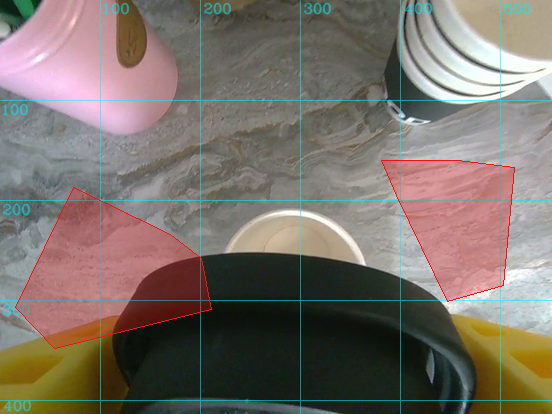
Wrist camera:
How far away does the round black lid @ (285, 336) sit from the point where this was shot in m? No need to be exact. 0.06 metres.
